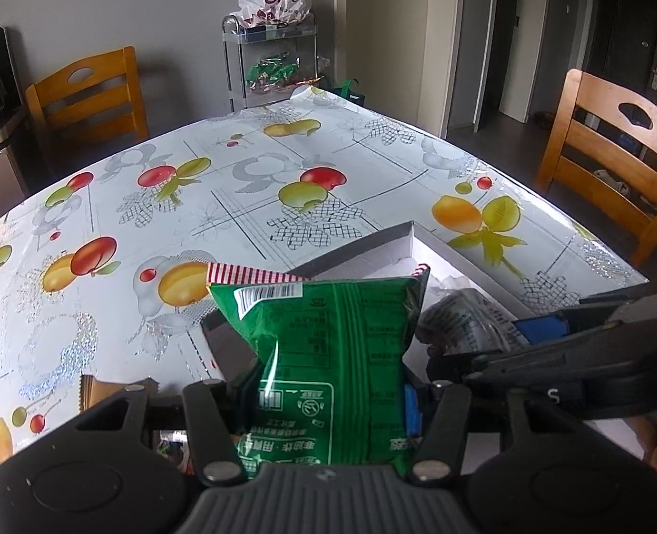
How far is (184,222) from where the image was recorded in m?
0.357

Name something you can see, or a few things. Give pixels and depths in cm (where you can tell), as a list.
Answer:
- clear trolley (271, 59)
- green snack bag (333, 346): 12.7 cm
- fruit-print cloth (175, 202): 38.5 cm
- brown wrapped snack (99, 388): 18.7 cm
- shallow white box (406, 245): 30.2 cm

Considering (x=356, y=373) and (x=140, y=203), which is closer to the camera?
(x=356, y=373)

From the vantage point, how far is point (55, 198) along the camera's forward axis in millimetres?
418

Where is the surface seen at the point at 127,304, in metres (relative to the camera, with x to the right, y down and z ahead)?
(-0.178, 0.032, 0.276)

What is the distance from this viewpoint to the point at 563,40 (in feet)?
7.631

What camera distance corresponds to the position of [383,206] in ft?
1.211

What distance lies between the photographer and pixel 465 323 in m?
0.190

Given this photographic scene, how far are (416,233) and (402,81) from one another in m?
2.105

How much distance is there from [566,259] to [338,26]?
1.570 meters

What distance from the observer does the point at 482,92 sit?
2.223 metres

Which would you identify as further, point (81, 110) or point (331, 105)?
point (81, 110)

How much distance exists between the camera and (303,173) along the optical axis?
42.0cm

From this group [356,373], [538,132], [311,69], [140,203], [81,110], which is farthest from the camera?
[538,132]

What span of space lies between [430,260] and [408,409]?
0.640ft

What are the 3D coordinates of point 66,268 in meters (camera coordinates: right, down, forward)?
(-0.286, -0.002, 0.309)

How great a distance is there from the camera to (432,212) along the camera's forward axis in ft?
1.192

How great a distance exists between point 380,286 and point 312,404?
5.6cm
